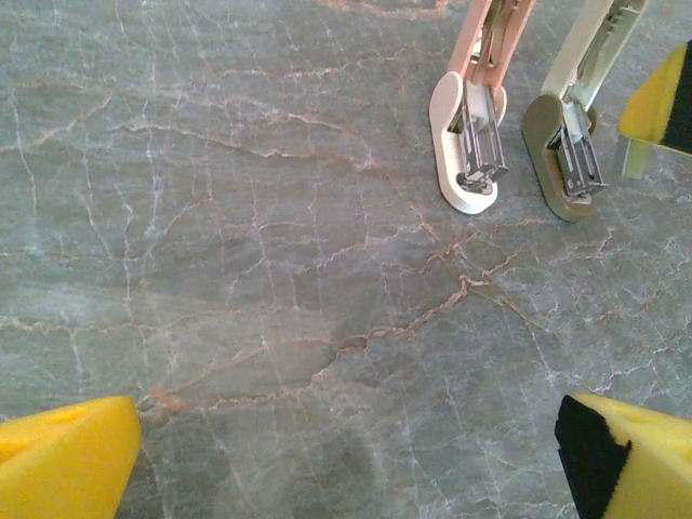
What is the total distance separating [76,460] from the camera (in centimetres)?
7.5

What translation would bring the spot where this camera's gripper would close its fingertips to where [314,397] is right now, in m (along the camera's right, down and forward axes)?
(-0.010, 0.011, 0.048)

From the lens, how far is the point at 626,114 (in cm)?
17.7

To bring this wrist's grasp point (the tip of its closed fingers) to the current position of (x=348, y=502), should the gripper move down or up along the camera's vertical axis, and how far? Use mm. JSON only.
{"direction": "down", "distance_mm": 41}

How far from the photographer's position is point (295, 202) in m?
0.169

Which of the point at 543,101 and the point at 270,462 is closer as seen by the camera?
the point at 270,462

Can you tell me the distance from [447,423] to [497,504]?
32mm

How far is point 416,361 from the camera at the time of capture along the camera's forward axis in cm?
16.0

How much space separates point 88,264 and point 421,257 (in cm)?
12.2

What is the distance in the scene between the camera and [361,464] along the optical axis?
139 mm

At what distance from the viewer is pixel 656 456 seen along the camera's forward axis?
0.065m

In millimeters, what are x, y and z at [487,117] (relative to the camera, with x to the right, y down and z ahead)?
(68, -66, 195)

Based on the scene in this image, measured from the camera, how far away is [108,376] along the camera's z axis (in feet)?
0.408

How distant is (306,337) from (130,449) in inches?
2.65

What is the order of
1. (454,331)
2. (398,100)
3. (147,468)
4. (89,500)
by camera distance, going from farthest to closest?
(398,100)
(454,331)
(147,468)
(89,500)

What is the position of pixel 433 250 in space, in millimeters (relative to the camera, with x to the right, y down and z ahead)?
(40, -4, 182)

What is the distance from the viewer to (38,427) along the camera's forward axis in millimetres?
76

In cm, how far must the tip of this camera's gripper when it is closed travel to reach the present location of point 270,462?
5.1

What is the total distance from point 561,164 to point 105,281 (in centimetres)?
21.3

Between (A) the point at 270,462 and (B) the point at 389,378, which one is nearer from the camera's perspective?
(A) the point at 270,462

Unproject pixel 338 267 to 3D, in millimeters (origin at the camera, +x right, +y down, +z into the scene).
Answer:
(-1, 3, 164)

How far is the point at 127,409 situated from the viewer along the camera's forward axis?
9.1cm

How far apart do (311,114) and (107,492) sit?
0.515ft

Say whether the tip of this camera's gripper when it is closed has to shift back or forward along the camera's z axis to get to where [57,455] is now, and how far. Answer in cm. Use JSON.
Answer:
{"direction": "back", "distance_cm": 2.3}

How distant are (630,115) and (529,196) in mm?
56

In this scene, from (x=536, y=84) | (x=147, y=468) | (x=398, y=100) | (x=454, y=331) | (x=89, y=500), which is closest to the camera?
(x=89, y=500)
